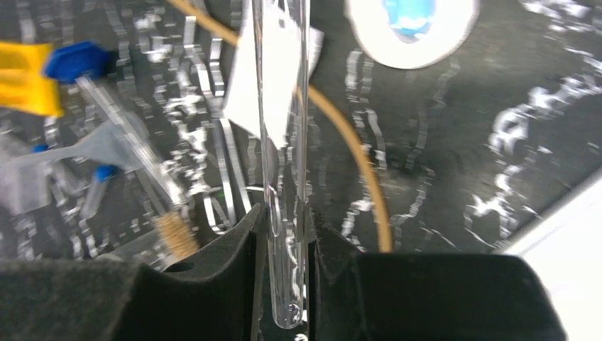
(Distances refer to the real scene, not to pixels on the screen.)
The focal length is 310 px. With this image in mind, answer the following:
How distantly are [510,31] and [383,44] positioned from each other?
71mm

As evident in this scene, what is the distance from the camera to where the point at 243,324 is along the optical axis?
0.07m

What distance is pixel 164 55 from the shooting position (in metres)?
0.27

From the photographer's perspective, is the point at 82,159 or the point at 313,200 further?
the point at 82,159

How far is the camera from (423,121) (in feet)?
0.67

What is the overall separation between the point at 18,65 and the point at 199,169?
24.4 cm

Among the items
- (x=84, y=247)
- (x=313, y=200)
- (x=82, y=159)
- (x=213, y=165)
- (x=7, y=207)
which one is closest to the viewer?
(x=313, y=200)

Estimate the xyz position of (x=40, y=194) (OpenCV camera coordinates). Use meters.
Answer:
(-0.349, 0.028, 0.407)

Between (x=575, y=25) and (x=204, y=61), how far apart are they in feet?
0.81

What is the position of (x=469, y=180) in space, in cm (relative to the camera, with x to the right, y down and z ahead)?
(11.1, 0.4, 20.2)

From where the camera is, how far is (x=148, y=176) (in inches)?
12.76

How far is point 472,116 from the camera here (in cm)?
19.2

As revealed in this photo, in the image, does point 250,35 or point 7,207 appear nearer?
point 250,35

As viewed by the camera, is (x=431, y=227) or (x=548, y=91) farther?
(x=431, y=227)

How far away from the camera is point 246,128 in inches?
10.10

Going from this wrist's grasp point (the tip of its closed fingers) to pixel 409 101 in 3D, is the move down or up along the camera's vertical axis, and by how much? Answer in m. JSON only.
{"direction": "up", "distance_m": 0.066}

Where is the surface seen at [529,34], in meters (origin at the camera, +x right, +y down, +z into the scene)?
(0.128, -0.078, 0.171)

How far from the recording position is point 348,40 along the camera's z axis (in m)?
0.21

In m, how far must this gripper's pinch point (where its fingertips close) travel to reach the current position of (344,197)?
0.10

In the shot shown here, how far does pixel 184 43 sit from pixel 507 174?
0.27 meters

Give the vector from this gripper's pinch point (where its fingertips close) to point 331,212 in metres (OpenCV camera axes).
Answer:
(0.032, 0.013, 0.100)

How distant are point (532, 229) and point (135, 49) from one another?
0.35 m

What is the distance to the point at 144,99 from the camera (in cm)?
29.7

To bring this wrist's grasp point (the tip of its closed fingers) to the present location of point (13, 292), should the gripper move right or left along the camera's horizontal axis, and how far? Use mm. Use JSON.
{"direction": "left", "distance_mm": 22}

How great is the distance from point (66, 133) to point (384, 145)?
367mm

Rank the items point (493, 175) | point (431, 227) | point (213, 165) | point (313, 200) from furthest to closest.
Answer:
point (213, 165) → point (313, 200) → point (431, 227) → point (493, 175)

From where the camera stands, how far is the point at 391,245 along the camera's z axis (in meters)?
0.23
